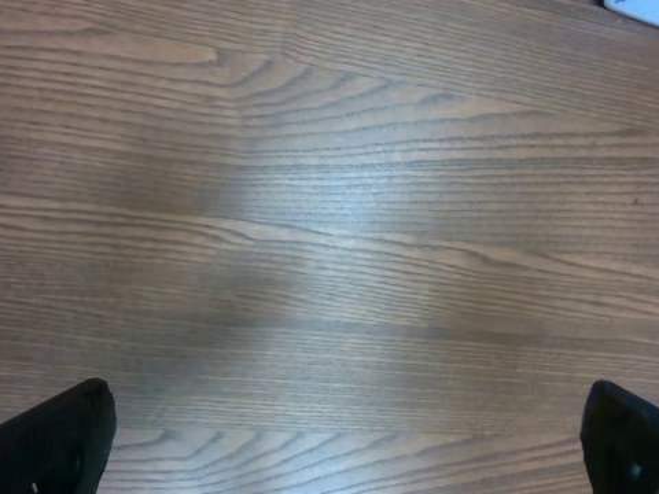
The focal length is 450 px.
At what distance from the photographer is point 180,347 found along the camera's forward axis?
337 mm

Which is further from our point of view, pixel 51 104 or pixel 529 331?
pixel 529 331

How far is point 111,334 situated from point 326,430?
18.0cm

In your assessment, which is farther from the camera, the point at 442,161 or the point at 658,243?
the point at 658,243

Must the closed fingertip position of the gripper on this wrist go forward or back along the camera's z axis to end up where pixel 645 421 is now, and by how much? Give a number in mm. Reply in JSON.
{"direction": "back", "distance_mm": 23}

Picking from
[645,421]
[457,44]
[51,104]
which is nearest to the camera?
[645,421]

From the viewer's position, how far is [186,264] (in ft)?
1.09

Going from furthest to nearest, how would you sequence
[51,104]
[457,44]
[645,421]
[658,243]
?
[658,243]
[457,44]
[51,104]
[645,421]

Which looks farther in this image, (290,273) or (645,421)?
(290,273)

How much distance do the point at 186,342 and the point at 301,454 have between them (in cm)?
12.9

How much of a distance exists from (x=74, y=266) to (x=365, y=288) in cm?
21.4

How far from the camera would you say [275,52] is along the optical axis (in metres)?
0.34

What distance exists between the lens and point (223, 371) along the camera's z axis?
343 mm

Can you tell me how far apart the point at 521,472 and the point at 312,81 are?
38.1cm

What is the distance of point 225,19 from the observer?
1.076 feet

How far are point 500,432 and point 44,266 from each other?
1.273 ft

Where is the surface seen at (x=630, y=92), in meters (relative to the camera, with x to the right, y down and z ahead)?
(0.269, -0.138, 0.387)

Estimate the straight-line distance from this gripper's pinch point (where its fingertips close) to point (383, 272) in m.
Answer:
0.27

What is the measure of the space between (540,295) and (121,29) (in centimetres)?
39.1

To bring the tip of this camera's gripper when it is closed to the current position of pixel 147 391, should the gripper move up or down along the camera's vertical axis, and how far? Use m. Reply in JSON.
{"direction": "down", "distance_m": 0.074}

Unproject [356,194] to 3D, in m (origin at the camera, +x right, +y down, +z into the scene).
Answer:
(0.021, -0.041, 0.351)

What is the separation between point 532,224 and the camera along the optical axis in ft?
1.24

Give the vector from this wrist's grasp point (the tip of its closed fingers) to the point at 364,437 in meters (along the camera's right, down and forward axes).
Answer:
(0.027, 0.122, 0.270)

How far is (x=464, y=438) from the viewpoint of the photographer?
38.0 cm

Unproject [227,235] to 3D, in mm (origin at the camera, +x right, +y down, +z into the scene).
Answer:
(-76, -9, 337)

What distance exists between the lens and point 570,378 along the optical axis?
39.4cm

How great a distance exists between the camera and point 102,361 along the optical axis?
1.076ft
